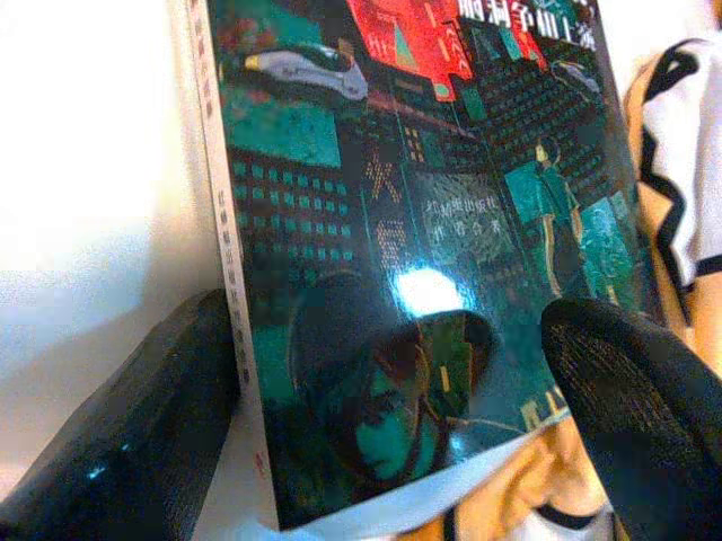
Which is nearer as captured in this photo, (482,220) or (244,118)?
(244,118)

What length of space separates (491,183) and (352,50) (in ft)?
0.159

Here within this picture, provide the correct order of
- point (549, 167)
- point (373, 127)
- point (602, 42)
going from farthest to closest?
point (602, 42) → point (549, 167) → point (373, 127)

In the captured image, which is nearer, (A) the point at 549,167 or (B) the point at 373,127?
(B) the point at 373,127

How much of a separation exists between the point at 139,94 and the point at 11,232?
33mm

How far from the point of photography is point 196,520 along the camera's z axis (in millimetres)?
75

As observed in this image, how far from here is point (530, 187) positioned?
12.7 centimetres

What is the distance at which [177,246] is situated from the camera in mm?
87

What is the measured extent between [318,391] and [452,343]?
0.121ft

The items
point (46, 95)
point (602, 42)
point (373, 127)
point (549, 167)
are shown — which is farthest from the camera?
point (602, 42)

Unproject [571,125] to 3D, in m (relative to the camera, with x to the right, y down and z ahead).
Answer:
(0.064, -0.045, 0.141)

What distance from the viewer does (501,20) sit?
0.130 meters

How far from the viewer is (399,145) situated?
0.336 ft

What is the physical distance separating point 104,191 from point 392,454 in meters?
0.074

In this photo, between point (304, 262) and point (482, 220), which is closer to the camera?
point (304, 262)

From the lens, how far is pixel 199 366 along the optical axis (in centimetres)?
7.2

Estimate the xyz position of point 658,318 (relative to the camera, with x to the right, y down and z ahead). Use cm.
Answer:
(9.8, 1.7, 15.1)

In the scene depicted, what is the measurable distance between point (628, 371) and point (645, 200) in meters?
0.115

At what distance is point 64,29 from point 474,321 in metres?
0.100

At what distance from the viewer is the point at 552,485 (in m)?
0.144

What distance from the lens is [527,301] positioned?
11.8cm

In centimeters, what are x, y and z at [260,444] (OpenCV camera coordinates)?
(-1.9, 3.2, 8.1)

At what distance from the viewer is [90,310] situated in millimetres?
80
